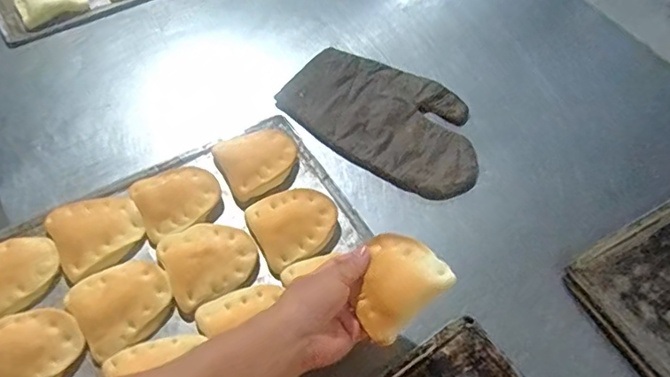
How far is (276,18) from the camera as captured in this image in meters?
0.85

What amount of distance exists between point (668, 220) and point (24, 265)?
0.79 metres

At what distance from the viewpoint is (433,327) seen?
563 mm

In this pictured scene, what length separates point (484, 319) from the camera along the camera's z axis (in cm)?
57.3

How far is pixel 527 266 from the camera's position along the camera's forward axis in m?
0.62

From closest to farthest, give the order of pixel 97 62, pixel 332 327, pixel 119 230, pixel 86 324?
1. pixel 332 327
2. pixel 86 324
3. pixel 119 230
4. pixel 97 62

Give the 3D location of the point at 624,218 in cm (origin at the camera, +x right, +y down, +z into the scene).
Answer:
(37.4, 3.8, 65.9)

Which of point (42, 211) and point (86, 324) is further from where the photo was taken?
point (42, 211)

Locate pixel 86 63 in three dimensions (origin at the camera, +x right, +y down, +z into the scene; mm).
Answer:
(-376, -190, 772)

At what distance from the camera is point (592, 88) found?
801 millimetres

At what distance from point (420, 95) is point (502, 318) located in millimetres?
340

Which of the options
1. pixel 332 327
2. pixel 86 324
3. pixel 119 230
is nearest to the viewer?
pixel 332 327

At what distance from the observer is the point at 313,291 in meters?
0.45

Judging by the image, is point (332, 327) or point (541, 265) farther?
point (541, 265)

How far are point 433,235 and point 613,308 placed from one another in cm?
22.0

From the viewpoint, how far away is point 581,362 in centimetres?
55.6

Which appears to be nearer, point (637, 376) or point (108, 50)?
point (637, 376)

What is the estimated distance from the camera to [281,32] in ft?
2.71

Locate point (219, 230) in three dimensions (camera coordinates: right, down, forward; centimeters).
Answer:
(-13.9, 5.1, 61.3)

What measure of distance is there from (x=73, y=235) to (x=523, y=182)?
0.57 meters

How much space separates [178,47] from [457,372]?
62.0 cm

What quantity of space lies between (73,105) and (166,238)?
283 millimetres

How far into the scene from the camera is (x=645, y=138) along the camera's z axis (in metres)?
0.74
